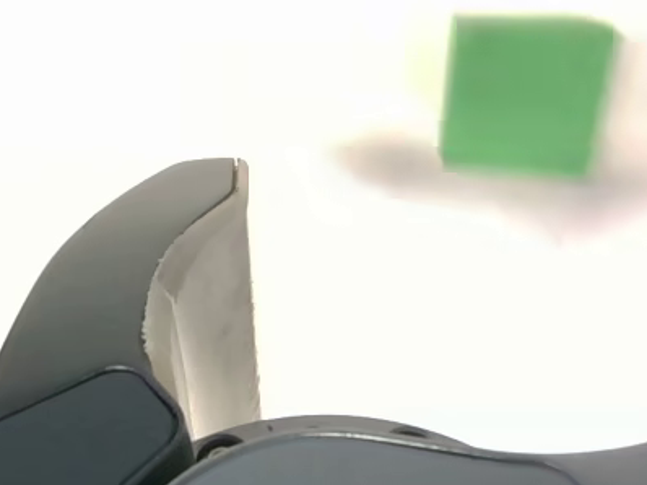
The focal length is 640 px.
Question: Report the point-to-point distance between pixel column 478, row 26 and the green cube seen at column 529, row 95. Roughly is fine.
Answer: Approximately 3 centimetres.

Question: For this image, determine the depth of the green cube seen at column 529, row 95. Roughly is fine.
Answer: Roughly 22 centimetres.

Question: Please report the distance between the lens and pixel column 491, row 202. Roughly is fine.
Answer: That's 24 centimetres.

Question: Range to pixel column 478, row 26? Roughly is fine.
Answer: Somewhere near 21 centimetres.

